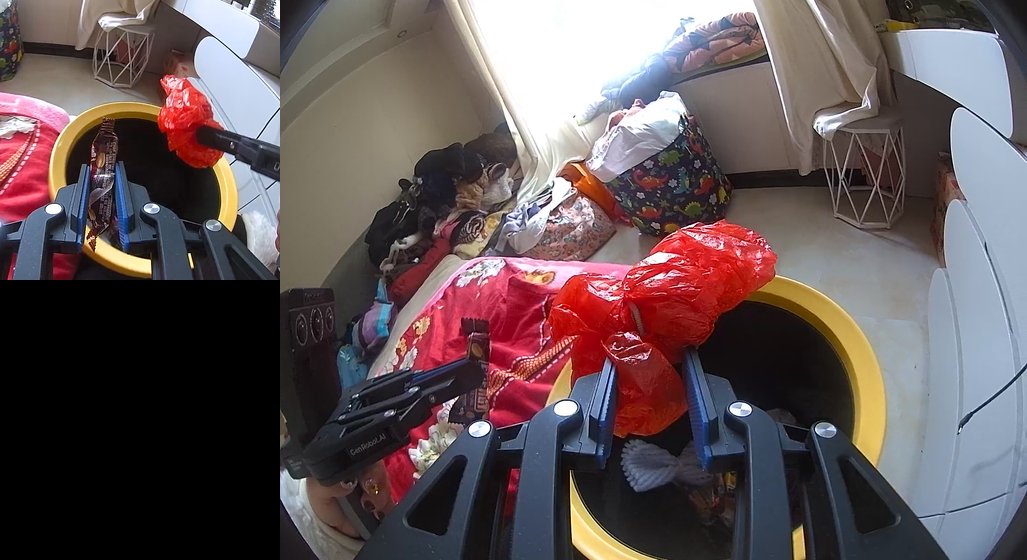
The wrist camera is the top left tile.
Looking at the spot at pixel (134, 194) and the red plastic bag at pixel (187, 128), what sits nearer the lens is the spot at pixel (134, 194).
From the viewpoint of this photo, the yellow-rimmed bin at pixel (58, 150) is 231 mm away.
Seen from the camera, the dark brown snack wrapper at pixel (104, 157) lies at a depth of 121 mm.
Looking through the camera, the spot at pixel (64, 203) is about 86 mm away.
The camera is separated from the spot at pixel (78, 206) by 83 mm.
Of the spot at pixel (34, 221) and the spot at pixel (81, 62), the one in front from the camera's view is the spot at pixel (34, 221).
